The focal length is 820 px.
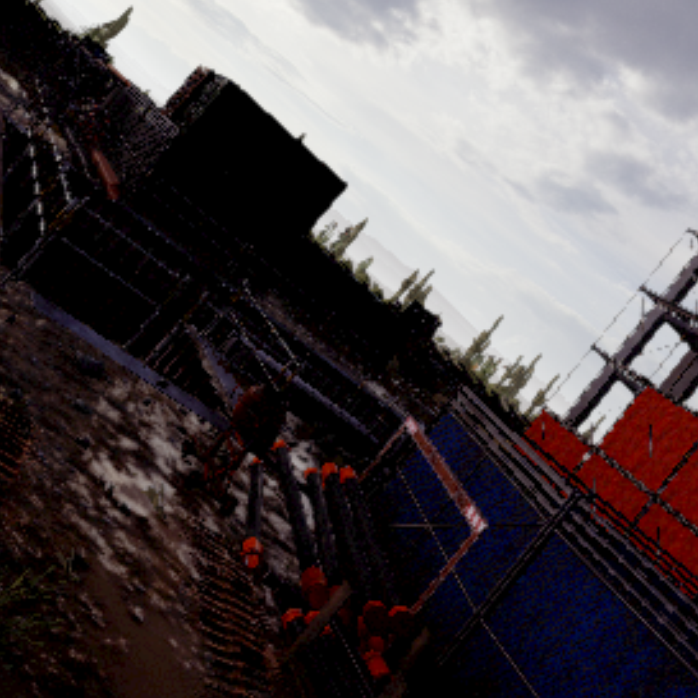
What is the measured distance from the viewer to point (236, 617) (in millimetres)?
7775

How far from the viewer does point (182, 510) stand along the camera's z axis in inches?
347

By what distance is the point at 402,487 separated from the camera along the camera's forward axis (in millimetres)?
12067

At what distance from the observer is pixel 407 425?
12.4 metres

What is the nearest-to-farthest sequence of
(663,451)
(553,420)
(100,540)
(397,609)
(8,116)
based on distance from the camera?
(100,540) < (397,609) < (8,116) < (663,451) < (553,420)

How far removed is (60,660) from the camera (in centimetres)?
564

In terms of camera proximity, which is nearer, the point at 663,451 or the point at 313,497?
the point at 313,497

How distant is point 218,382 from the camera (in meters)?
14.5

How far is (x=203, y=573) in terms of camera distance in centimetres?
795

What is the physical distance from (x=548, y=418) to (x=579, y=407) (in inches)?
99.3

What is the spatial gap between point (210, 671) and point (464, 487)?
4.69m

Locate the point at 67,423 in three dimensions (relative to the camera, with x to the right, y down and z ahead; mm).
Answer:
(-2800, 680, 8356)

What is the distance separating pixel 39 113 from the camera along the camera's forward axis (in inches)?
1004

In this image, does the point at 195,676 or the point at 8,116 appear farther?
the point at 8,116

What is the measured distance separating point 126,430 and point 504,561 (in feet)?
13.9

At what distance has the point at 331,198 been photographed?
30.5 metres

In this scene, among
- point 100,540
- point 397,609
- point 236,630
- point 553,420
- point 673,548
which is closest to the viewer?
point 100,540

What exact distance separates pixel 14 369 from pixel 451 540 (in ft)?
17.2

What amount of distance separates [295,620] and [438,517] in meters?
3.21

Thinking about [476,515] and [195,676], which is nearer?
[195,676]

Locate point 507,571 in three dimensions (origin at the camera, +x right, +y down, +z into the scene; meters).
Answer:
(1.55, 2.09, 8.74)

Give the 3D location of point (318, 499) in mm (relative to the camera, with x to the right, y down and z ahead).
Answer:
(-425, 1892, 11473)

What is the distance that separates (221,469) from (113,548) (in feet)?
10.5
